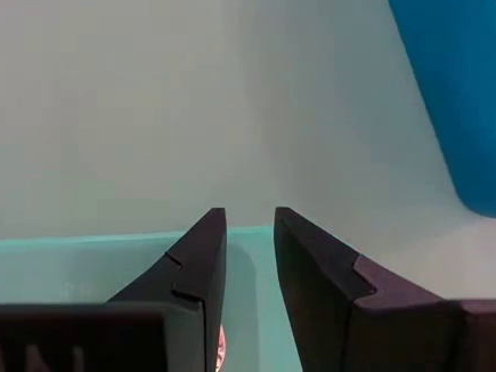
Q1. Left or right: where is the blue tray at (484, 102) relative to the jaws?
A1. Right, as far as I can tell.

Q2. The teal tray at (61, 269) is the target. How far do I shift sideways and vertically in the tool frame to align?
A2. You'd move 8.9 cm to the left and 5.4 cm down.

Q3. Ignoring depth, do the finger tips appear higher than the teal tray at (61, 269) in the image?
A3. Yes.

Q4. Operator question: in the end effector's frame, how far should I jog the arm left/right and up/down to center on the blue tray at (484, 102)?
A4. To line the gripper up with the blue tray at (484, 102) in its own frame, it should move 10.6 cm to the right and 2.4 cm up.

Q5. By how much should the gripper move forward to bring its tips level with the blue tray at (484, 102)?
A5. Roughly 6.9 cm ahead of the tips.

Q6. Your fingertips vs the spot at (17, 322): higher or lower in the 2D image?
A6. In the 2D image, the fingertips appear higher than the spot at (17, 322).

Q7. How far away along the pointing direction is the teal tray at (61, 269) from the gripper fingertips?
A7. 5.2 cm forward.

